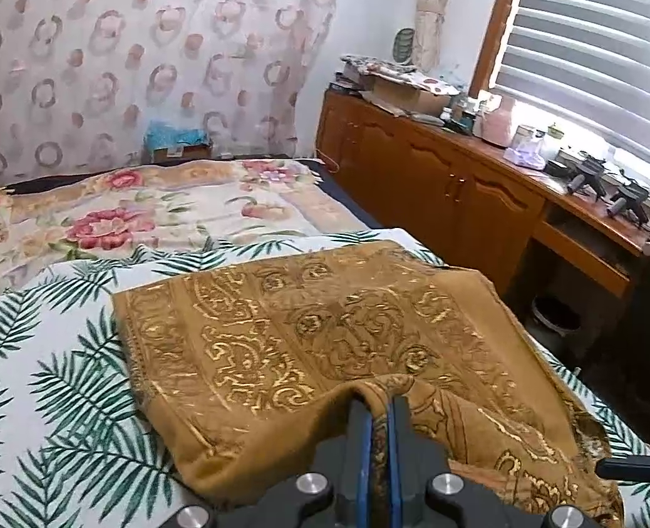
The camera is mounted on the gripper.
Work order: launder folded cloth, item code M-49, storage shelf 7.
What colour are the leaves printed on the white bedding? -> The printed leaves are green.
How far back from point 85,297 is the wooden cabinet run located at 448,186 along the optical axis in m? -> 1.191
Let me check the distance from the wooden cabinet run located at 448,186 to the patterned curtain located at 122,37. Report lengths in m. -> 1.706
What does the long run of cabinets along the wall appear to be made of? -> Wood
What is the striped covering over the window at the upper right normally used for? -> It is normally used to control the light entering through the window and to provide privacy.
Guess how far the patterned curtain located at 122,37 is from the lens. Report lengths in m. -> 1.442
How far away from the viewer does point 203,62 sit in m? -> 1.736
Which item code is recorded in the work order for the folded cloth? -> M-49
